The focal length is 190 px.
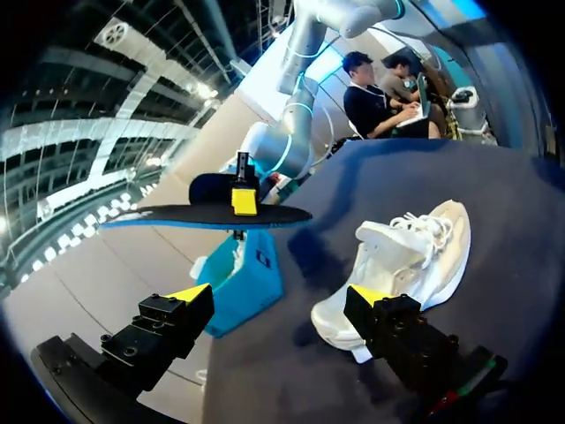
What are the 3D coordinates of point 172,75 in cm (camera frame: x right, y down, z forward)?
(-290.6, -379.4, 329.8)

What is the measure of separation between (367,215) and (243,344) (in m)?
0.47

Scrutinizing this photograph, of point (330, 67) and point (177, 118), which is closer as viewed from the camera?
point (330, 67)

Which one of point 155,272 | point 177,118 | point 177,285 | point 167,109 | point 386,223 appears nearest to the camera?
point 386,223

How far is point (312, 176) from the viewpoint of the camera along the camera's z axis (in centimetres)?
102.2

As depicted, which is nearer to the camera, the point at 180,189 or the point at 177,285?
the point at 177,285

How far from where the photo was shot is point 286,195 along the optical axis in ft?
6.24

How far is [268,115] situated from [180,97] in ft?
15.10

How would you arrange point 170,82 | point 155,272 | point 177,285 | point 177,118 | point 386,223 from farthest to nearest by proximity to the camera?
point 177,118
point 170,82
point 177,285
point 155,272
point 386,223

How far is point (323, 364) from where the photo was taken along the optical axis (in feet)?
0.76

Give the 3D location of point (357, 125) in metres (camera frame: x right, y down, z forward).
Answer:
(0.598, -0.709, 1.251)

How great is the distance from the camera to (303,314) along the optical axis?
36.1 cm

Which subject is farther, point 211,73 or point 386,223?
point 211,73

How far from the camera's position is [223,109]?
2032 millimetres

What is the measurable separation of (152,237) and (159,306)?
2562 millimetres

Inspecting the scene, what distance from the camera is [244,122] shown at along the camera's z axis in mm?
2115

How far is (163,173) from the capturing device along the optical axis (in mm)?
6074

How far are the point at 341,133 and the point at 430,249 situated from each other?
2.13 m

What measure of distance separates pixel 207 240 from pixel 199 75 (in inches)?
202.72

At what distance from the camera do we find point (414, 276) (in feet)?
0.51

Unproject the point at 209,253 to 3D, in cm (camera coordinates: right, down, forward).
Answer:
(-105.2, 54.2, 259.7)

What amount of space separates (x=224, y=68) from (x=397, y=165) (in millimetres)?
6858

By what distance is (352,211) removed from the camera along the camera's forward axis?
50.3 centimetres
